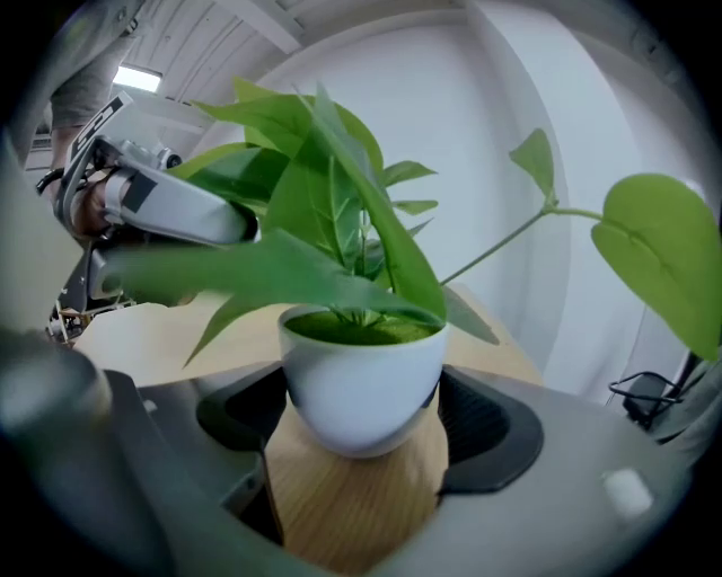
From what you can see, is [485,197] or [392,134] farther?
[392,134]

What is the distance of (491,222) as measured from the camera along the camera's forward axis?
583 mm

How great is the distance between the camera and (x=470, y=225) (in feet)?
2.038

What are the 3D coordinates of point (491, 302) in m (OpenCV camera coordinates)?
(0.556, 0.083, 0.629)

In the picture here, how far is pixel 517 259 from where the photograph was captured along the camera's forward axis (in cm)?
55.9

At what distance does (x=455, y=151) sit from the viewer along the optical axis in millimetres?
584

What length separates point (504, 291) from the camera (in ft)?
1.964

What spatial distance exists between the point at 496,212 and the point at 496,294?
1.134 feet

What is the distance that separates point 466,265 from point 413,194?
0.387 metres

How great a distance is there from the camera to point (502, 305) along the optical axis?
2.002 feet

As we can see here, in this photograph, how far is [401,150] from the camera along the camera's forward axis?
2.219ft

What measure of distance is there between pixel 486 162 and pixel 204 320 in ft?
3.567

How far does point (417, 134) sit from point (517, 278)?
2.580 feet

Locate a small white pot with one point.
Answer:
(362, 379)

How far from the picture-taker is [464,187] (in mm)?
603

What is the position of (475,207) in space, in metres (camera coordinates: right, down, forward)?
(0.472, -0.316, 0.600)

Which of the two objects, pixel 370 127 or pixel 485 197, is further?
pixel 370 127
